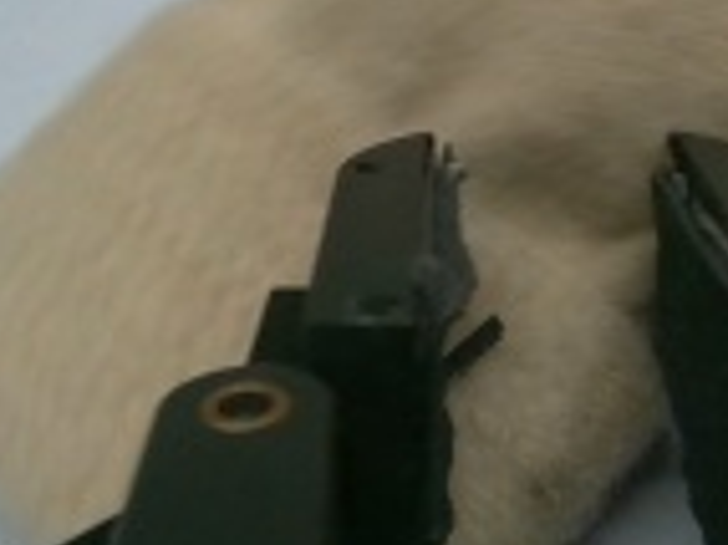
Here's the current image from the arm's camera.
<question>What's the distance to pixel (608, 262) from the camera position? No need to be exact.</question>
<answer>About 100 mm from the camera.</answer>
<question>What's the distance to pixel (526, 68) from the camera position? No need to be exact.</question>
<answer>About 104 mm from the camera.</answer>
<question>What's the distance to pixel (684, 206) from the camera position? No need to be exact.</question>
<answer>About 88 mm from the camera.</answer>
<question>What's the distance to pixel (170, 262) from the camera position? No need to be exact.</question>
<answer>About 109 mm from the camera.</answer>
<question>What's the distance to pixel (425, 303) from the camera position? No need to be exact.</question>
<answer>About 75 mm from the camera.</answer>
